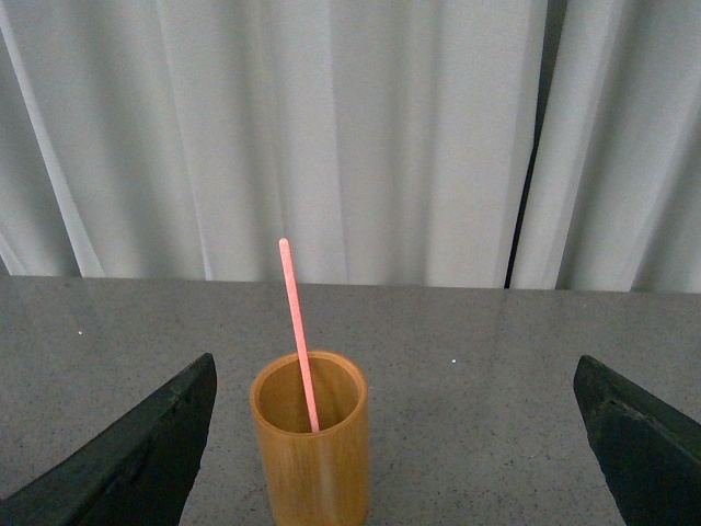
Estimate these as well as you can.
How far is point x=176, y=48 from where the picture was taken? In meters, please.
~0.492 meters
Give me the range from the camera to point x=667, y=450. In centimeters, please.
~7.4 centimeters
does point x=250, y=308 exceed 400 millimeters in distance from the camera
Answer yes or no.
Yes
